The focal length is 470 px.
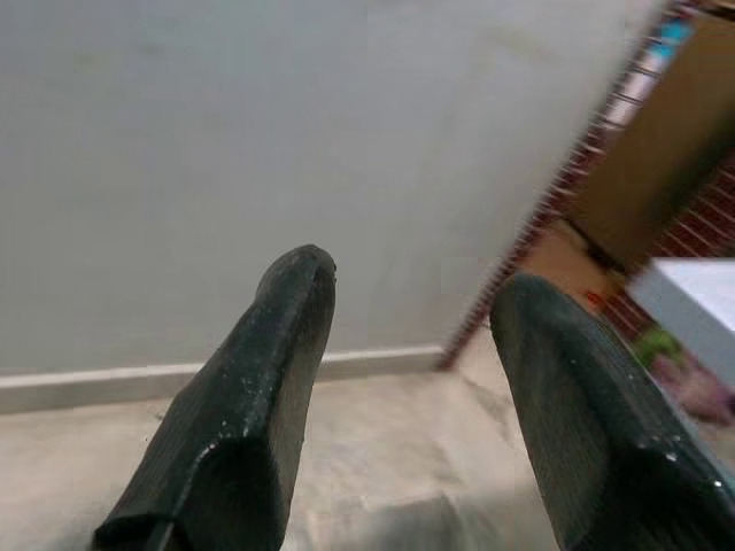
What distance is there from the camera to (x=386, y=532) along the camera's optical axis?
0.868 metres

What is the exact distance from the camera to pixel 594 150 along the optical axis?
865mm

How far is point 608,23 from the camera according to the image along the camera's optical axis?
0.747 meters

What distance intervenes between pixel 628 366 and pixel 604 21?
86.7 centimetres

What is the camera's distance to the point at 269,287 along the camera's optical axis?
8.4 centimetres

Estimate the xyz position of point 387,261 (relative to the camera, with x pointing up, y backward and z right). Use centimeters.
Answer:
(1.4, -90.5, 4.4)

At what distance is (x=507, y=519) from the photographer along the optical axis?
0.962 m

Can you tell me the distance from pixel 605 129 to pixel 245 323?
0.938 meters

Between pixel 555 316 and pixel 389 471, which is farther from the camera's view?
pixel 389 471

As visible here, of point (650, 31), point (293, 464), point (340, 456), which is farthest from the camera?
point (340, 456)

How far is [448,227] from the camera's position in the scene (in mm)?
896

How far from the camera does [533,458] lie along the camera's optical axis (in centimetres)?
8.2

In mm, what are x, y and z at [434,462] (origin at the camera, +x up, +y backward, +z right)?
(-425, -1017, 153)

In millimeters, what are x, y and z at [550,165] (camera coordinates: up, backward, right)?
(192, -871, 349)

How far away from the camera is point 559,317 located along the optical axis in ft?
0.253

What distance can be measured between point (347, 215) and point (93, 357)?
1.739 feet

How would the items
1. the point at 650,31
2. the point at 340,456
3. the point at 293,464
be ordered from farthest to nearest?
the point at 340,456, the point at 650,31, the point at 293,464

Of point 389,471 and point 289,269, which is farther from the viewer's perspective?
point 389,471

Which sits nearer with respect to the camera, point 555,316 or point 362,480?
point 555,316

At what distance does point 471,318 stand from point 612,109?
535 millimetres

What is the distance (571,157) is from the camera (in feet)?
2.862

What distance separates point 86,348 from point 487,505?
84.6cm

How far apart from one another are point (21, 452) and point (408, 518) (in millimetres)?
699
